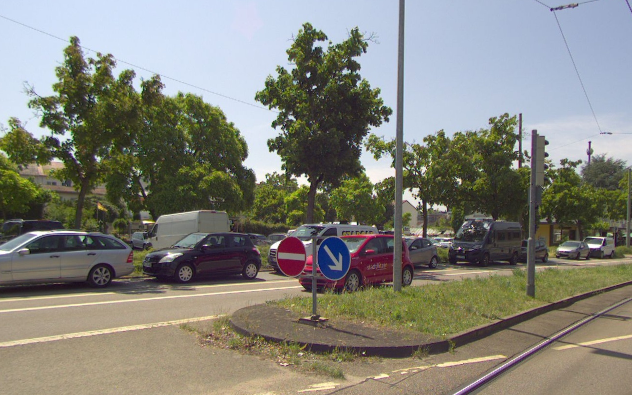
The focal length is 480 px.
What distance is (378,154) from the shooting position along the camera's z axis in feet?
89.0

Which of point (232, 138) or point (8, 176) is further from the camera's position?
point (232, 138)

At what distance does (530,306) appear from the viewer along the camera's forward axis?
9379 mm

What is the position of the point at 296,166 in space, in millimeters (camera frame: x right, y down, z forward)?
(-873, -1287, 21277)

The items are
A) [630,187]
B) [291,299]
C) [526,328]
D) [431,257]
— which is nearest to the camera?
[526,328]

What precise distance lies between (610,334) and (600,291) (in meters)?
6.82

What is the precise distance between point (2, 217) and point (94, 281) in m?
28.1

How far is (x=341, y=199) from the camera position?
61698 millimetres

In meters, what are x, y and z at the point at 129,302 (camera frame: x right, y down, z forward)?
(-3.85, 2.08, 9.67)

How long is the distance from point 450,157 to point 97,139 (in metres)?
17.9

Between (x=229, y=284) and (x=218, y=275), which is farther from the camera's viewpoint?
(x=218, y=275)

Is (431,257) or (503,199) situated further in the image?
(503,199)

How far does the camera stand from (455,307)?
848cm

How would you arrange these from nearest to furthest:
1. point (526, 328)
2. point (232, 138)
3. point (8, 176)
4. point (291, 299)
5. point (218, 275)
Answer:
point (526, 328), point (291, 299), point (218, 275), point (8, 176), point (232, 138)

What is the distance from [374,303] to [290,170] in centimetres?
1313

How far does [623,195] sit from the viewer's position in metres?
69.2

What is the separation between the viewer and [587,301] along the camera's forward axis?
1151 centimetres

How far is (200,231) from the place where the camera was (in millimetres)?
23880

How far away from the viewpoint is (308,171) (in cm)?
2116

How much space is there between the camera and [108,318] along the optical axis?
758 cm

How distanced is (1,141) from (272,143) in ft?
31.2

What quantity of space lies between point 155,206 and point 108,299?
28.3m

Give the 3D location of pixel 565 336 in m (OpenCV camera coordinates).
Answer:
(3.89, 2.08, 7.49)
